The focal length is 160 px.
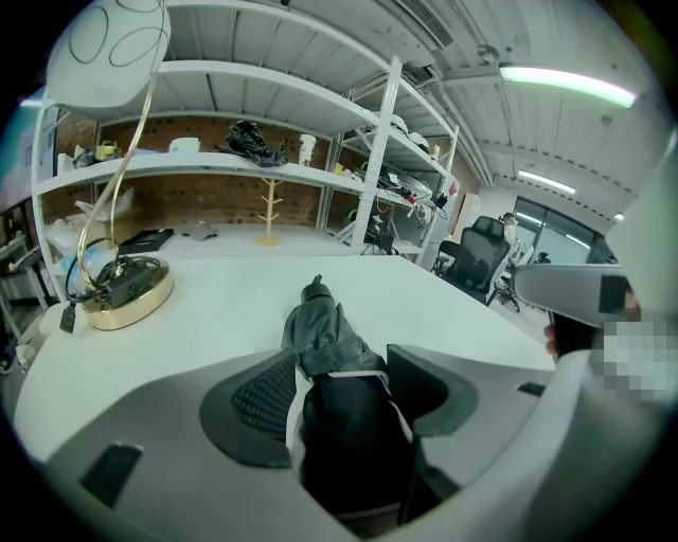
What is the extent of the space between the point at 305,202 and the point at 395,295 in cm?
134.3

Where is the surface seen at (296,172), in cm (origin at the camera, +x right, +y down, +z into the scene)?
(-21.7, -46.6, 67.5)

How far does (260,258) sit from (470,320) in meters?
0.453

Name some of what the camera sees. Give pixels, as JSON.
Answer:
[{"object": "umbrella", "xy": [329, 344]}]

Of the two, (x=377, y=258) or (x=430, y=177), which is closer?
(x=377, y=258)

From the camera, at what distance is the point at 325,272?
330mm

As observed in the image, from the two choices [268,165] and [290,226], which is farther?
[290,226]

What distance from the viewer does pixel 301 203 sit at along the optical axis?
1.365 m

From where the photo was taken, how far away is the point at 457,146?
2.189m

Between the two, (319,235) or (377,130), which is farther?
(319,235)

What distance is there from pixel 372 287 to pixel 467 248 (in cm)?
169.6

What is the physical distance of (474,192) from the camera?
3.437m

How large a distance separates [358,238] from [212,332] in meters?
1.013

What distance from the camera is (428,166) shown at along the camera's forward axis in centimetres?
128.8

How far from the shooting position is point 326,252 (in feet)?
3.066

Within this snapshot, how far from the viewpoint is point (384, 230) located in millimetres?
1277

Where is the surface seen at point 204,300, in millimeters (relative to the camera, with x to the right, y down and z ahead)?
(-183, 40, 174)

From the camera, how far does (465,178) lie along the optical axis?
2.915 meters
